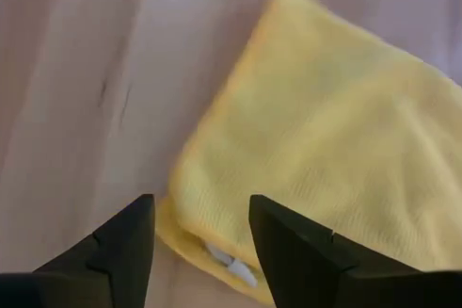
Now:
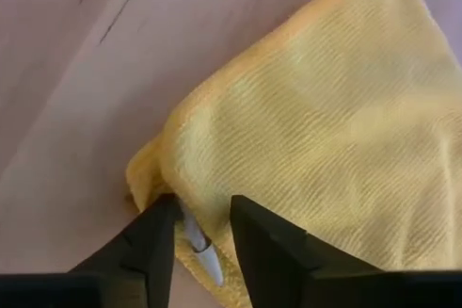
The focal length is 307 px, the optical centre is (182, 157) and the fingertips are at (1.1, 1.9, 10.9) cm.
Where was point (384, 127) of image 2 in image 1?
[344, 117]
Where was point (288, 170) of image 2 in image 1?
[275, 181]
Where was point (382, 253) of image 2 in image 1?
[388, 221]
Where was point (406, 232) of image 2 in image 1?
[402, 193]
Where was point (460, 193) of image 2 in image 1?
[442, 141]
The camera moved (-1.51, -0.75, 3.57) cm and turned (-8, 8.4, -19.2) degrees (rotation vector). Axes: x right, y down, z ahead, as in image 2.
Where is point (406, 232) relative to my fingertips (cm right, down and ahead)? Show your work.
Same point in image 1: (402, 193)
Lens distortion: small
With the camera's turn undone = (402, 193) rotated by (8, -8.4, 19.2) degrees = (323, 206)
Parallax in x = 323 - 406 = -83 px
Pixels from centre = 323 - 182 = 141 px
Depth = (focal length * move right - pixels from centre * move ahead) / parallax = (307 * (-1.51) - 141 * 3.57) / (-83) = (-463.57 - 503.37) / (-83) = -966.94 / (-83) = 11.6 cm
Right of the camera = (x - centre x) * depth / focal length = (406 - 182) * 11.6 / 307 = 8.5 cm
Down from the camera = (y - centre y) * depth / focal length = (232 - 157) * 11.6 / 307 = 2.8 cm
Offset = (right, down, depth) - fingertips = (8.5, 2.8, 11.6) - (1.1, 1.9, 10.9) = (7.4, 0.9, 0.7) cm
Between the fingers? no
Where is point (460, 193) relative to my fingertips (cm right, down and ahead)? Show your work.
Same point in image 1: (442, 141)
Lens distortion: small
With the camera's turn undone = (442, 141) rotated by (8, -8.4, 19.2) degrees = (372, 173)
Parallax in x = 372 - 460 = -88 px
Pixels from centre = 372 - 182 = 190 px
Depth = (focal length * move right - pixels from centre * move ahead) / parallax = (307 * (-1.51) - 190 * 3.57) / (-88) = (-463.57 - 678.3) / (-88) = -1141.87 / (-88) = 13.0 cm
Right of the camera ~ 12.0 cm
Down from the camera ~ 1.6 cm
Offset = (right, down, depth) - fingertips = (12.0, 1.6, 13.0) - (1.1, 1.9, 10.9) = (10.9, -0.3, 2.1) cm
Between the fingers? no
